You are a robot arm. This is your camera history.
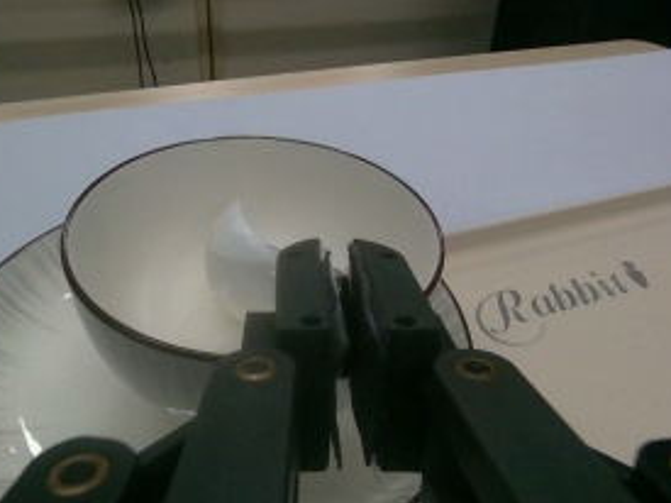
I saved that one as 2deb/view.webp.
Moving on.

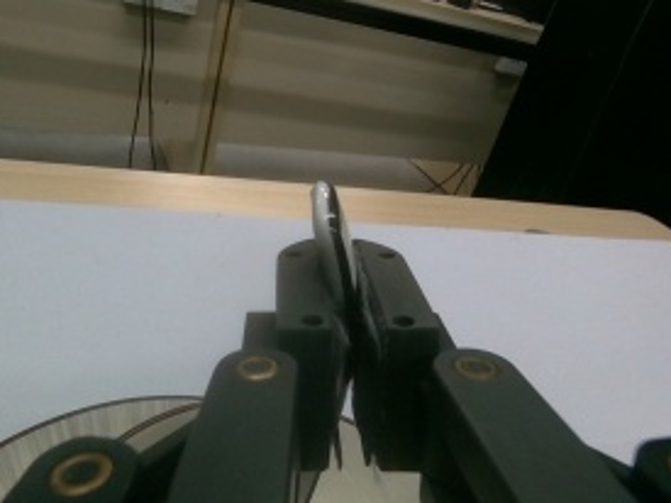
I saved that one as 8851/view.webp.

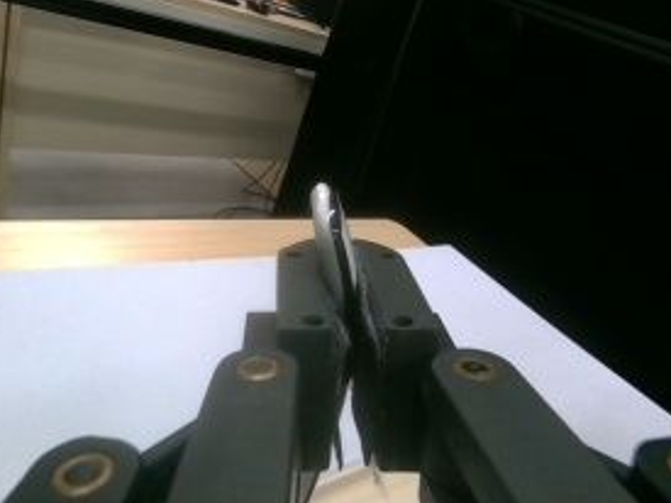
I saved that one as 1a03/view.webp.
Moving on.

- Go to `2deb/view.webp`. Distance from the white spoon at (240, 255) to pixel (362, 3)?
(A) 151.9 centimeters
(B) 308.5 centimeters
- (A)
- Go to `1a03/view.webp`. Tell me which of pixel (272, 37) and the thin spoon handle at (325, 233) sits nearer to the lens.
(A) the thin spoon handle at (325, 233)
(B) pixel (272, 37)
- (A)
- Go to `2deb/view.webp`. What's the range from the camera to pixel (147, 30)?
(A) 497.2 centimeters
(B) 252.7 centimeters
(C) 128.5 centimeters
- (C)
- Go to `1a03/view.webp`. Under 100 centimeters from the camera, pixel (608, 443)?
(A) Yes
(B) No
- (A)
